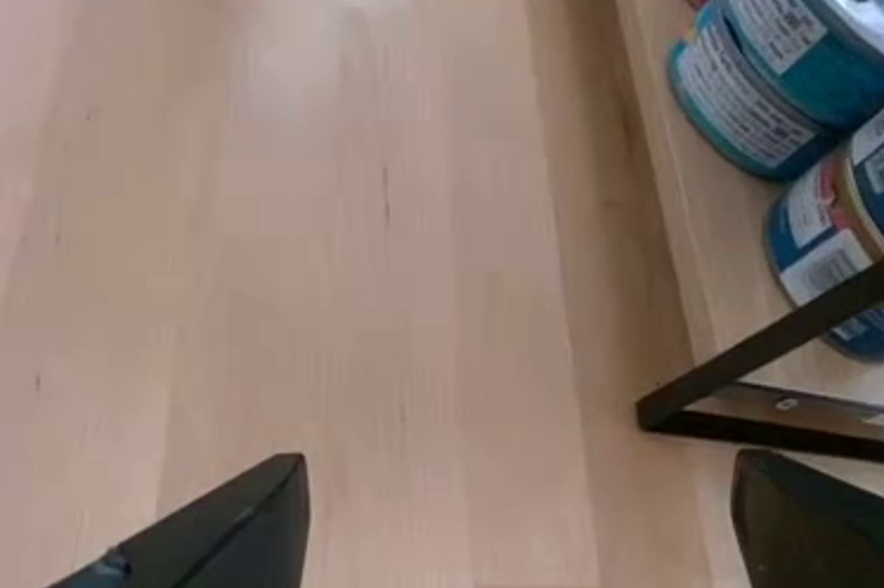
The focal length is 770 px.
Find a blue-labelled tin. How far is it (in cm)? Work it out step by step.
Location: (762, 133)
Edge pixels: (705, 133), (761, 83)
Apparent span = √((761 − 705)² + (133 − 83)²) = 75 px
Actual span ≈ 2.7 cm
Distance from the camera = focal length × actual span ÷ apparent span = 770 × 2.7 ÷ 75 = 27.7 cm
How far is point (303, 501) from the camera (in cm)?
10.5
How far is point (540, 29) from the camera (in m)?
0.37
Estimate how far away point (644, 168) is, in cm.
35.9
